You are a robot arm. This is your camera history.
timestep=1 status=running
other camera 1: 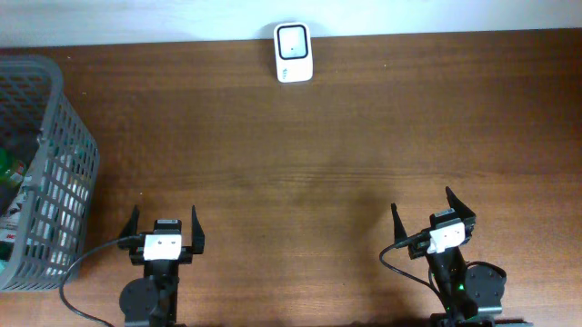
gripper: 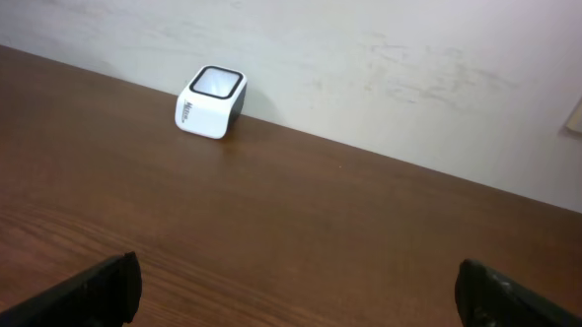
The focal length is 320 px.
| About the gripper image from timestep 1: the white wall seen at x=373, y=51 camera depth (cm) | 53.6 |
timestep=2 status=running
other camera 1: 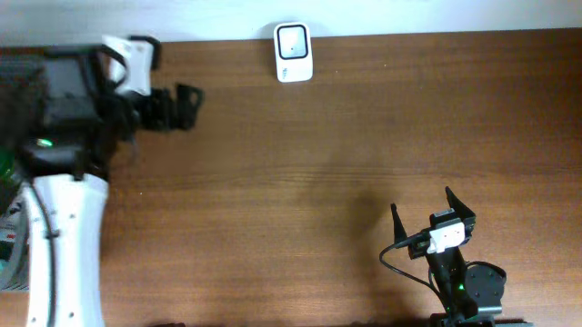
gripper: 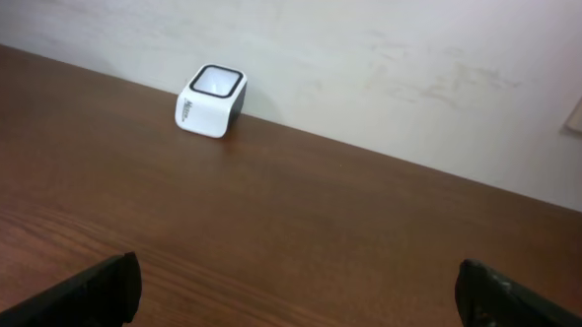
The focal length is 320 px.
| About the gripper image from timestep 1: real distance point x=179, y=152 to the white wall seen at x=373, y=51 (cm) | 35.6 |
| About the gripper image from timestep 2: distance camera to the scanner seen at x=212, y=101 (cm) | 51.8 |
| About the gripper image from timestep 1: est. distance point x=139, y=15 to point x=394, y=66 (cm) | 49.0 |
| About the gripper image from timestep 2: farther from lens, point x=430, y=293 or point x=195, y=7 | point x=195, y=7 |
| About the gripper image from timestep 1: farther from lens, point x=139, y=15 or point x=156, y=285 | point x=139, y=15 |
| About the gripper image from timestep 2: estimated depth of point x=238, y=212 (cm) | 38.9 |
